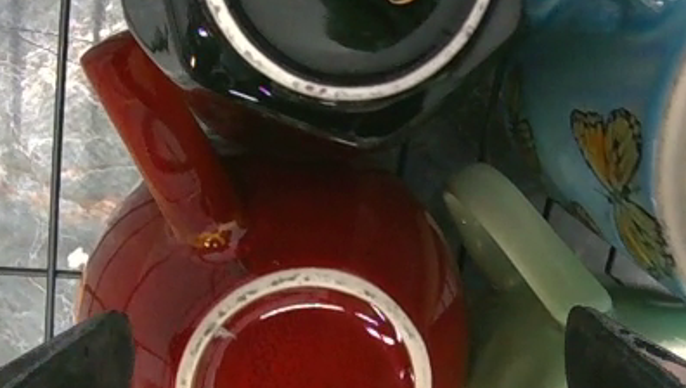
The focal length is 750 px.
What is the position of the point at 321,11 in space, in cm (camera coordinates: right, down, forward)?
(-0.3, -2.8, 11.7)

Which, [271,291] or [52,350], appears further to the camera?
[271,291]

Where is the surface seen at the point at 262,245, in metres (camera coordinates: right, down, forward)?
(-0.017, 0.011, 0.159)

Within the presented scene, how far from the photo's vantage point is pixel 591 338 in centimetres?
13.0

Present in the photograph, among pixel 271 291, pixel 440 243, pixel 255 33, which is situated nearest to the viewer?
pixel 255 33

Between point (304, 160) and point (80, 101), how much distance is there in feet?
0.328

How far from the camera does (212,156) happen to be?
170 millimetres

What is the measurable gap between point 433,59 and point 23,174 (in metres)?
0.175

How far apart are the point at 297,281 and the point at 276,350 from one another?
15 millimetres

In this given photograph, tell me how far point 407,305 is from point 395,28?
0.222 ft

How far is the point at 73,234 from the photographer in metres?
0.253

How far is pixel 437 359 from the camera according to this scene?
0.169 m

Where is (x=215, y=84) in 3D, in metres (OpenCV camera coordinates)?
(-0.020, -0.017, 0.119)

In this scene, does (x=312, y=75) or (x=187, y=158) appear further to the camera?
(x=187, y=158)

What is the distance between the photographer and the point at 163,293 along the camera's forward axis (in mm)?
161

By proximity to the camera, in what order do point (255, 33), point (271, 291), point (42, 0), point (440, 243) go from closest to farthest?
point (255, 33)
point (271, 291)
point (440, 243)
point (42, 0)

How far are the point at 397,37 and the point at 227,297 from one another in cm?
6.5

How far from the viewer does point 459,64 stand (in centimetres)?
12.2

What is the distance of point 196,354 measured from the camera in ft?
0.500

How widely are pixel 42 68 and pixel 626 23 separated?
6.95 inches

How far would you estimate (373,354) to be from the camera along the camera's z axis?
159 mm

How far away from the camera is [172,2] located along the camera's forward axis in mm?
115

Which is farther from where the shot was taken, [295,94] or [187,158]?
[187,158]
